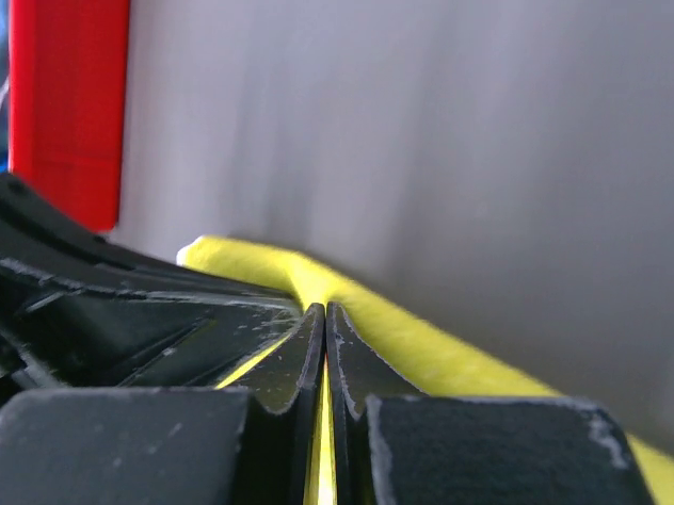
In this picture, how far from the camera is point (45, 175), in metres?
It's about 0.313 metres away.
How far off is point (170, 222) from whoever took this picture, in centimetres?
Point (170, 222) sits about 28.4 centimetres away.
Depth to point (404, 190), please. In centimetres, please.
Point (404, 190) sits about 13.9 centimetres away.
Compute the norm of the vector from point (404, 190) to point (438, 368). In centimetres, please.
They're about 5.8 centimetres apart.
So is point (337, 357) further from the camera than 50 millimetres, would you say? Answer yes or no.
Yes.
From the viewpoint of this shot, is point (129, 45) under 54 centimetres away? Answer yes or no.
Yes.
